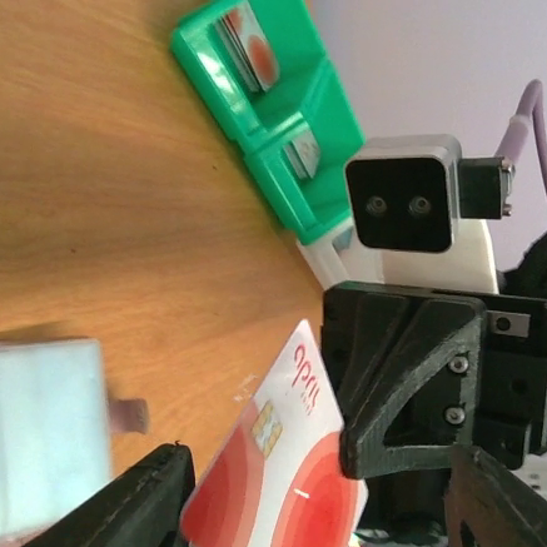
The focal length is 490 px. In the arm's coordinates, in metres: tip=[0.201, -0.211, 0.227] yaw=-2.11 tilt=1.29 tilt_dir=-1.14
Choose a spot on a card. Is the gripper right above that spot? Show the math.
Card: at (272, 513)
Spot straight below the gripper: (244, 474)
Offset right in the image ≈ 0.015 m
Offset up in the image ≈ -0.007 m
Image right, in the arm's axes = (cos(yaw), sin(yaw)) = (cos(-2.11), sin(-2.11)) = (-0.513, -0.858)
Image up, in the arm's axes = (-sin(yaw), cos(yaw)) = (0.858, -0.513)
Move = offset right × image right + offset up × image up = 0.015 × (-0.513, -0.858) + (-0.007) × (0.858, -0.513) = (-0.014, -0.009) m
New position = tip + move = (0.201, -0.211) + (-0.014, -0.009) = (0.187, -0.220) m
Length of the move = √((-0.014)² + (-0.009)²) = 0.017 m
Lined up (within 0.02 m)? 0.017 < 0.02, so yes
